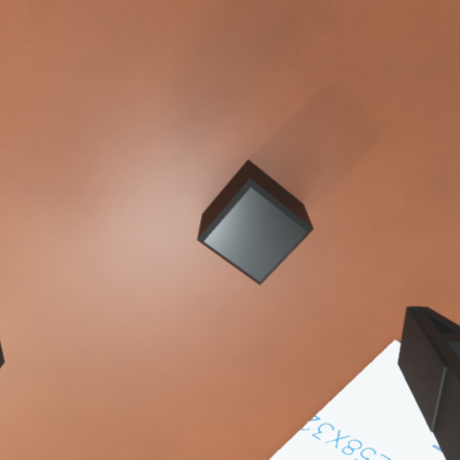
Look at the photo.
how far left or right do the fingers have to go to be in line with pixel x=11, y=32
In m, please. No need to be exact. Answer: 0.05 m to the left
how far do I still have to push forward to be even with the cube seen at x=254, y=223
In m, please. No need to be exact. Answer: 0.02 m
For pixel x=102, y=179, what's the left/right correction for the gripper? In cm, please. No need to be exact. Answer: 3 cm to the left
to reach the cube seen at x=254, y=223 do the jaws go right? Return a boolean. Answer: true
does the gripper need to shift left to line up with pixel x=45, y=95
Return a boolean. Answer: true
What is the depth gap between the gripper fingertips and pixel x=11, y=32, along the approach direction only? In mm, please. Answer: 42 mm
